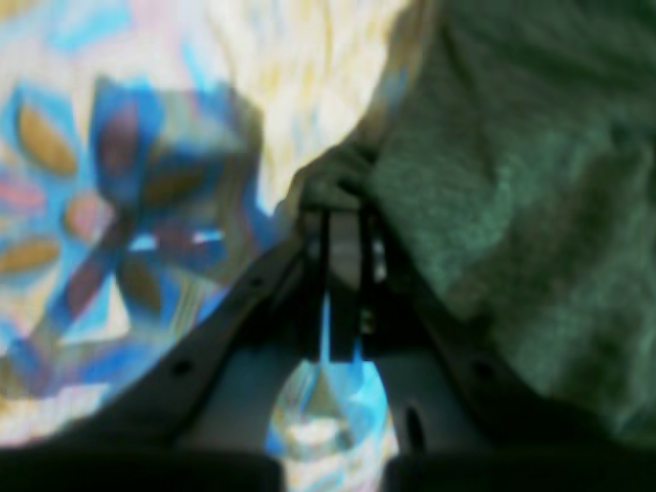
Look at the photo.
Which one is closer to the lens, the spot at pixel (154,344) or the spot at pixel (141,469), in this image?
The spot at pixel (141,469)

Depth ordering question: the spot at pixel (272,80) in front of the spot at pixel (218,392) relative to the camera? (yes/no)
No

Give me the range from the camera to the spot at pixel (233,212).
About 10.6 centimetres

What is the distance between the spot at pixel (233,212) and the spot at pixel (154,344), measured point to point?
About 4.9 centimetres

